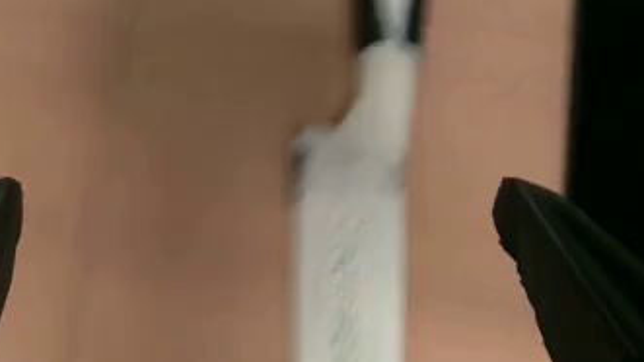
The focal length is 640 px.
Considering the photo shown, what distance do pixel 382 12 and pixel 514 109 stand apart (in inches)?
2.88

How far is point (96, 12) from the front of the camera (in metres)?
0.280

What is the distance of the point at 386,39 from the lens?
0.285m

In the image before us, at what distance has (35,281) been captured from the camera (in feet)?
0.798

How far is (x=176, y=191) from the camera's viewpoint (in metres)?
0.264

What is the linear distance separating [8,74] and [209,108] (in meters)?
0.090

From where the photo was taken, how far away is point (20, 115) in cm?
26.0

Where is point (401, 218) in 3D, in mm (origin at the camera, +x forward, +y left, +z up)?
(277, -32, -16)

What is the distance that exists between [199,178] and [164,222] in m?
0.024

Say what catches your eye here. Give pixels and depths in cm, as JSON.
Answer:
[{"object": "knife", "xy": [358, 267], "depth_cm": 25.8}]

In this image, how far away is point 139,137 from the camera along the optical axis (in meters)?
0.268

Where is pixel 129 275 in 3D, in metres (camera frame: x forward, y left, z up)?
(0.251, 0.079, -0.039)

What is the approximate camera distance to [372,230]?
263 millimetres

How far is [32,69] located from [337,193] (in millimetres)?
144

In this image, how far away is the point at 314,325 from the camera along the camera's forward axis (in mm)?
250
